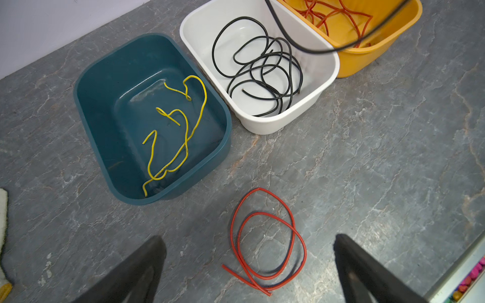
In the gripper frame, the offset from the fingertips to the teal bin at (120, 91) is 8.8 in to the left, 1.5 in up and 10.3 in forward.
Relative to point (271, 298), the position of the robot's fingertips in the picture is higher.
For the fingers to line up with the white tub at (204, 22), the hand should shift 2.7 in to the left.
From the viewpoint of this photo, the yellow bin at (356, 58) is 9.7 in away.
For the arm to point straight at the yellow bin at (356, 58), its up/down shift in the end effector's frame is 3.4 in up.
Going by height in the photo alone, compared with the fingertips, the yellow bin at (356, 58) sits higher.
